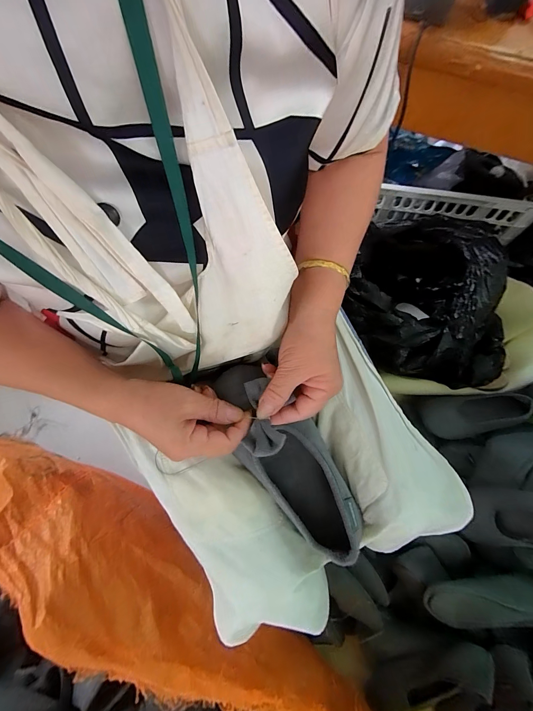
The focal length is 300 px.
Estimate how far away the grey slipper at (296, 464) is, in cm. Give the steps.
Opposite edges: (216, 378), (359, 551)
Real size across the line of sight: about 23.5 cm
Apparent size = sqrt((359 - 216)^2 + (551 - 378)^2) = 224 px
Distance from the camera = focal length * real size / apparent size = 300 * 23.5 / 224 = 31.5 cm
